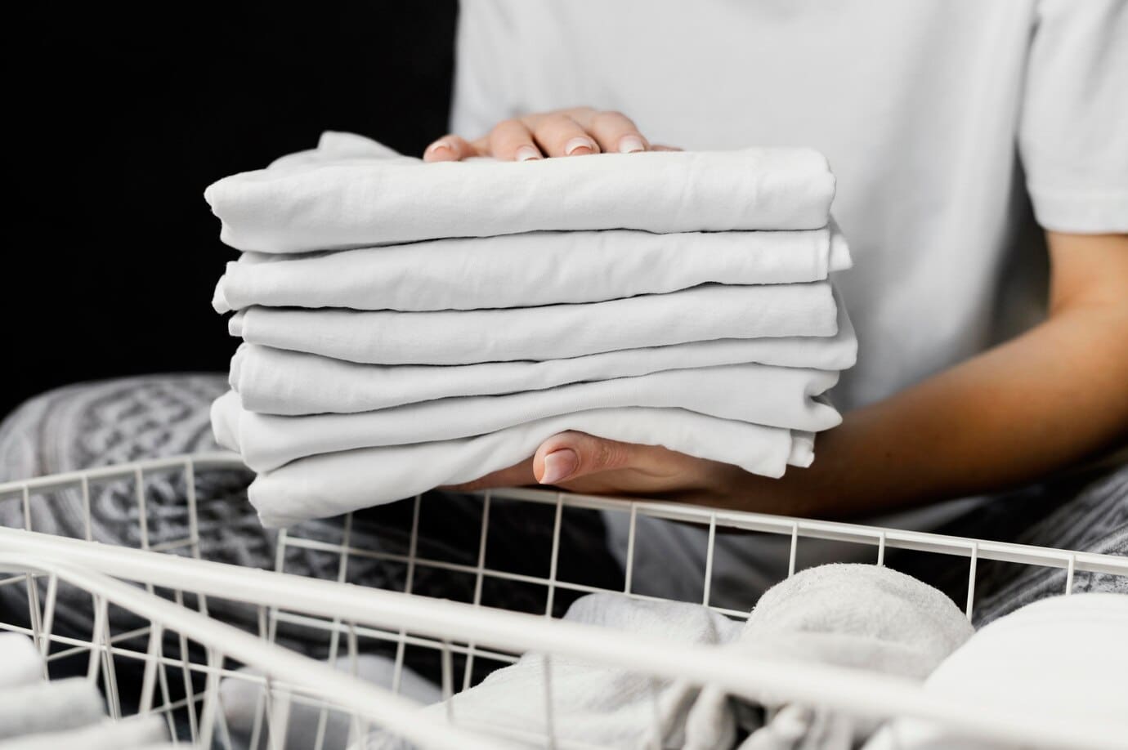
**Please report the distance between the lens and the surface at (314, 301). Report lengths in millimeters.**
576 mm

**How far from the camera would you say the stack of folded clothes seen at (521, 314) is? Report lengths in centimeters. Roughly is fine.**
59 cm

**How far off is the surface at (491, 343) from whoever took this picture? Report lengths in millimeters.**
586 mm

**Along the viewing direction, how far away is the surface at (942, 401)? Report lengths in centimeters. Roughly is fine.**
77 cm

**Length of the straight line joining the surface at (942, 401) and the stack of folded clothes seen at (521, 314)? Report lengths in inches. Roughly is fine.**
11 in

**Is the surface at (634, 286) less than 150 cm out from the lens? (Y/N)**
Y

